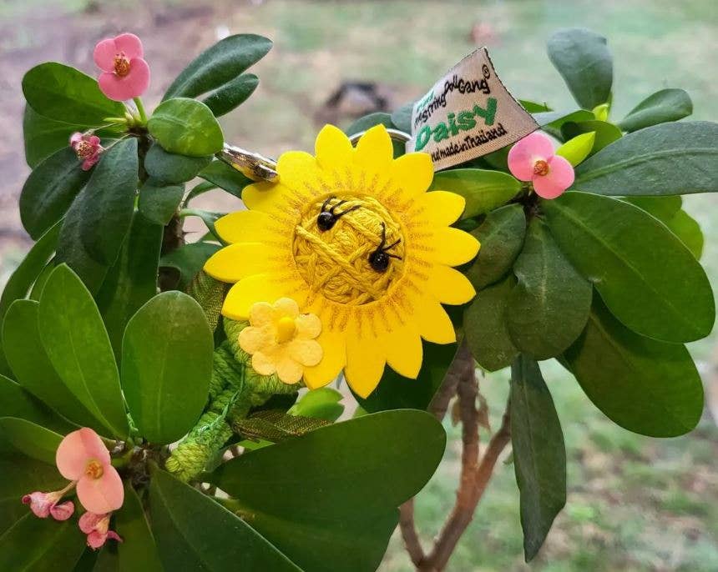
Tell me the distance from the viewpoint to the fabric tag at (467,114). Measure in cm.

approximately 20.3 cm

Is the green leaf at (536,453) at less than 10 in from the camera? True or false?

true

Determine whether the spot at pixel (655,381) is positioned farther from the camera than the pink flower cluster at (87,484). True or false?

true

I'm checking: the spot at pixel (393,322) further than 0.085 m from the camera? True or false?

true

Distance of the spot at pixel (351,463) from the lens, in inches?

approximately 7.4 in

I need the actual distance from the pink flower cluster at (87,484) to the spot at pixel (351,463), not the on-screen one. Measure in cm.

approximately 4.8 cm

